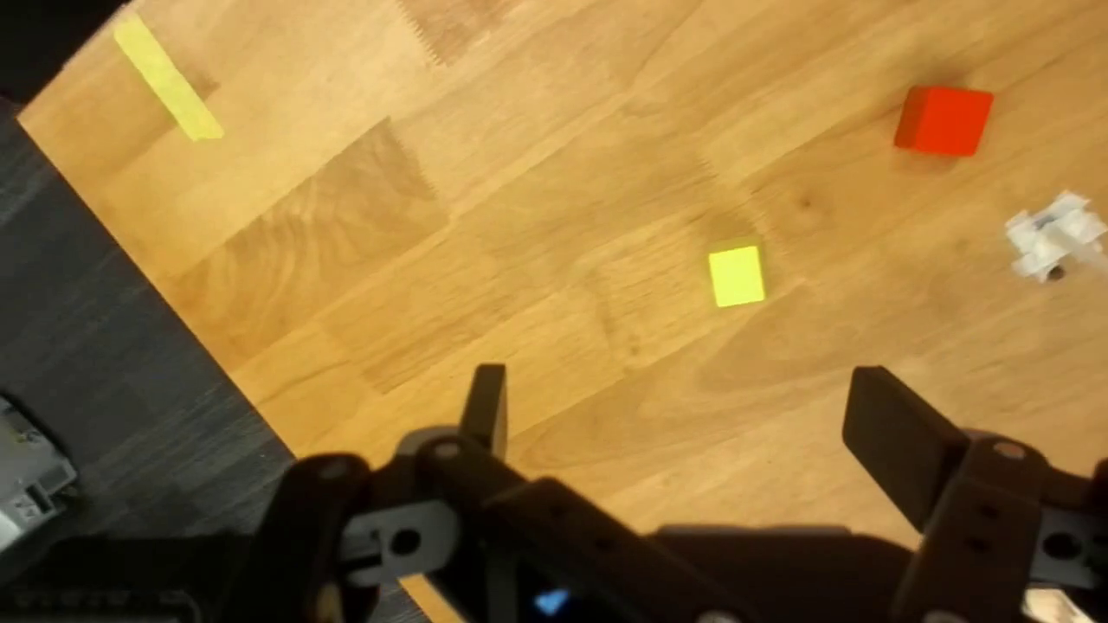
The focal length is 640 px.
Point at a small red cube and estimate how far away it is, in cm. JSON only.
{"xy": [944, 115], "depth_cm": 33.1}
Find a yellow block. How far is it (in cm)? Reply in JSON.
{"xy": [737, 262], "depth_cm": 37.2}
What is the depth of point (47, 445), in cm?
152.0
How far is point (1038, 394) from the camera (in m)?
0.40
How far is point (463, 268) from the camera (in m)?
0.43
